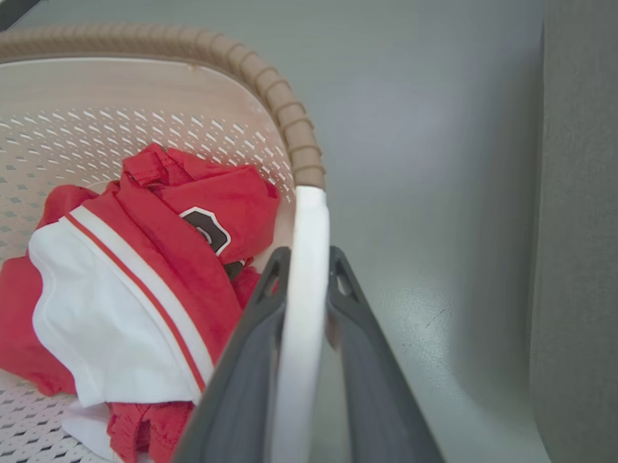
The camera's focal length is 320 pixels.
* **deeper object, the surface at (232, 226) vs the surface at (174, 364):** the surface at (232, 226)
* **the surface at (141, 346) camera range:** 16.5 cm
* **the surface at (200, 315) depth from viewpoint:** 16.9 cm
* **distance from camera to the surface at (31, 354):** 19.4 cm
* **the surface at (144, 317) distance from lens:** 16.5 cm
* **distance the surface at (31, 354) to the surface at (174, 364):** 11.6 cm
